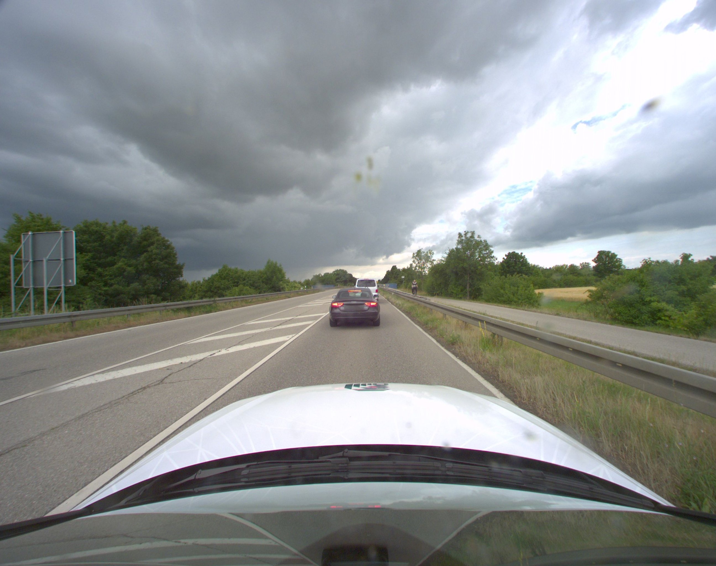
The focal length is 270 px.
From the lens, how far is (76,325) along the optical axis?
354 inches

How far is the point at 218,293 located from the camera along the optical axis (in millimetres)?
33368

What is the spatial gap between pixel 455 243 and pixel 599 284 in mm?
14927

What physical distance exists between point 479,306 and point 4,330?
63.2ft

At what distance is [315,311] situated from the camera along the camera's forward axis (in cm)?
1534

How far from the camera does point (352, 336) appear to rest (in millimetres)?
7989

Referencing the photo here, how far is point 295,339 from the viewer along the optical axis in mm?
7440

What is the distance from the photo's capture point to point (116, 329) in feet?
31.6

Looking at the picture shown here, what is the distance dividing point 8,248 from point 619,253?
95533 mm

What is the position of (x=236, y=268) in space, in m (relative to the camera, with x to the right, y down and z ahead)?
(-18.11, -1.84, 38.25)

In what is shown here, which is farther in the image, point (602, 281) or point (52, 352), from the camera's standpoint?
point (602, 281)

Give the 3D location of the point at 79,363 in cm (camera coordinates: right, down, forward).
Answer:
(-571, 164, 541)

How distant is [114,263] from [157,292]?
4108mm

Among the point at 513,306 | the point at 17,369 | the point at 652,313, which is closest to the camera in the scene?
the point at 17,369

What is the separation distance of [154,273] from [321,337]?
83.3 feet

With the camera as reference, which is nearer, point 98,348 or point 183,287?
point 98,348

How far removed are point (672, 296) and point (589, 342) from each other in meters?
4.59

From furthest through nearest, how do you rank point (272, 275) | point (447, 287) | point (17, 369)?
point (272, 275) > point (447, 287) > point (17, 369)

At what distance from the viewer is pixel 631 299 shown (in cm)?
925

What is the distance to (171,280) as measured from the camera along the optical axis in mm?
27681

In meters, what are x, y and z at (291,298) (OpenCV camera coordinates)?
(-8.26, 1.89, 30.97)

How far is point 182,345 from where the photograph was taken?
22.6ft

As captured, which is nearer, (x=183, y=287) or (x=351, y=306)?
(x=351, y=306)
